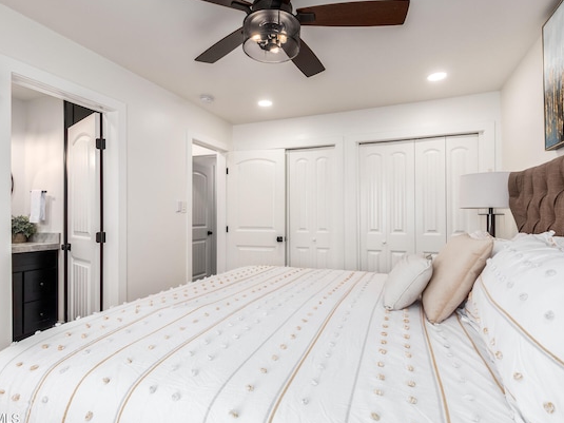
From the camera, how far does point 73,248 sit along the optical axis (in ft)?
9.21

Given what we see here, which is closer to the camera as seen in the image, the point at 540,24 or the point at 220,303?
the point at 220,303

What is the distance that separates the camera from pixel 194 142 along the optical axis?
11.4 ft

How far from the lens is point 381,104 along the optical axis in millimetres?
3406

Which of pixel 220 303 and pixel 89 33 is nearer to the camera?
pixel 220 303

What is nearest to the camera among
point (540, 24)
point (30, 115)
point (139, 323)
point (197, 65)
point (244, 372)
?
point (244, 372)

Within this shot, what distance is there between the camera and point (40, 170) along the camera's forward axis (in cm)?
329

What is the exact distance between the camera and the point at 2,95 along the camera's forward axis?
176 cm

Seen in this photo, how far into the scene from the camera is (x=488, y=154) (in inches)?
120

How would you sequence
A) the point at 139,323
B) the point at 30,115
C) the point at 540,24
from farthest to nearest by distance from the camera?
the point at 30,115
the point at 540,24
the point at 139,323

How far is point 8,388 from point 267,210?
3.07 meters

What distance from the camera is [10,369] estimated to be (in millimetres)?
1003

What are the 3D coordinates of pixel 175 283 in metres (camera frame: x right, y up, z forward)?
(-1.09, -0.73, 3.10)

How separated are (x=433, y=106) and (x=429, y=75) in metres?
0.67

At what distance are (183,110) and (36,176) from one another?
5.84 feet

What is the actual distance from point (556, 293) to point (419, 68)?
2387 mm

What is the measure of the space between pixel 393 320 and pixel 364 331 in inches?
8.3

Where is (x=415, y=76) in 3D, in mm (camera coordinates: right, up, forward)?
(1190, 1198, 2702)

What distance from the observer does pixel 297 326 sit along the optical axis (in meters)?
1.26

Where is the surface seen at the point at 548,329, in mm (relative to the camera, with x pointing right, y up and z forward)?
(564, -250, 638)

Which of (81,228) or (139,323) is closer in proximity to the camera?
(139,323)

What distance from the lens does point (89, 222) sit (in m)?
2.57

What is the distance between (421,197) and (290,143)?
5.50 ft
